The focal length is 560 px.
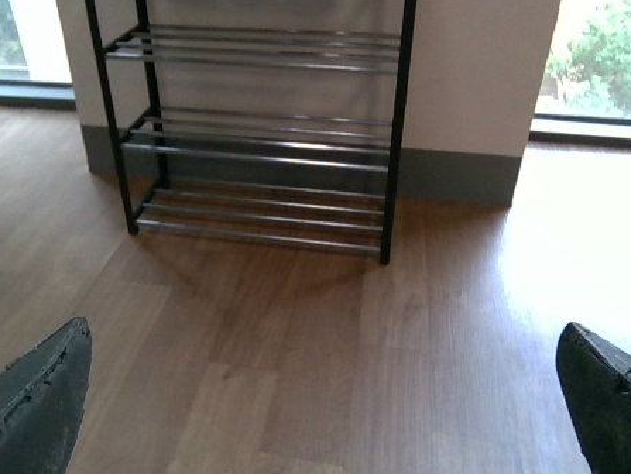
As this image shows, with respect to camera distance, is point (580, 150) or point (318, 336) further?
point (580, 150)

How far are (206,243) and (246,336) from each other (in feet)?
0.878

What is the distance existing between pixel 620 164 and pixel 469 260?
0.588m

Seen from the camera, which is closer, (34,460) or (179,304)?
(34,460)

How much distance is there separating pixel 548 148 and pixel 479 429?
2.968 ft

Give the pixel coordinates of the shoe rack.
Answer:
(259, 50)

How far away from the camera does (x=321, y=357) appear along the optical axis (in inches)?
34.55

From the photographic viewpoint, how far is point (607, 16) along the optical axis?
1347 mm

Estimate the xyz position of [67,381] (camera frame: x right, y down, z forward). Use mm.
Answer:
(-39, 22, 85)

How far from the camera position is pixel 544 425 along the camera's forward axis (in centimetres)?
78.8

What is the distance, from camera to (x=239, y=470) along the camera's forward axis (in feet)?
2.396

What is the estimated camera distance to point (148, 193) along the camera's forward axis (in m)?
1.232

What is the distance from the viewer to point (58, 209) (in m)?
1.197

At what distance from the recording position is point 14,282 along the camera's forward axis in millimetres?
1004

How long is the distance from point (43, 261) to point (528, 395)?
875 mm

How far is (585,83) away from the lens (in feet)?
4.735

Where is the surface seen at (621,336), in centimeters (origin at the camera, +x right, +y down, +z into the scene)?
(48.2, 15.6, 92.4)

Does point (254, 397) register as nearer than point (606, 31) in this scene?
Yes
